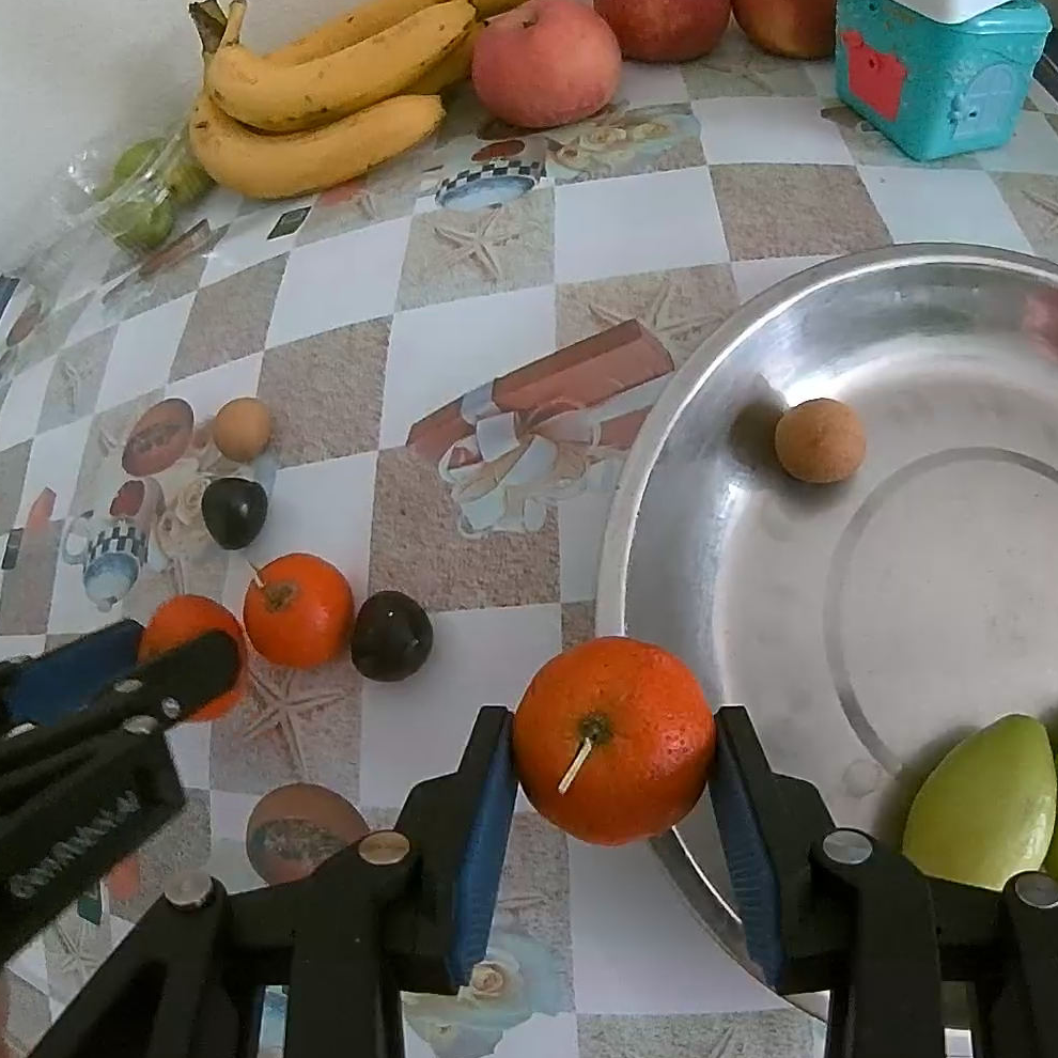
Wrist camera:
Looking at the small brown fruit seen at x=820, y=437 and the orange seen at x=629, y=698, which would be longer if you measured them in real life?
orange
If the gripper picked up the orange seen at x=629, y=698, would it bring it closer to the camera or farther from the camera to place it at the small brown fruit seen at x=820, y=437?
farther
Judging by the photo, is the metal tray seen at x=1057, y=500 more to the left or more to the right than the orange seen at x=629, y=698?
right
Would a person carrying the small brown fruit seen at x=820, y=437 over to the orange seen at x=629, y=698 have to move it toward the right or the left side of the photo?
left
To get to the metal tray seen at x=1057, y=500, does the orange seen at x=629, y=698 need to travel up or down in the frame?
up
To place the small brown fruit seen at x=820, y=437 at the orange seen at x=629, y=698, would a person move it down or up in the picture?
down
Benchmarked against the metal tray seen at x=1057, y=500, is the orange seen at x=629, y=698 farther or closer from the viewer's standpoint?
closer
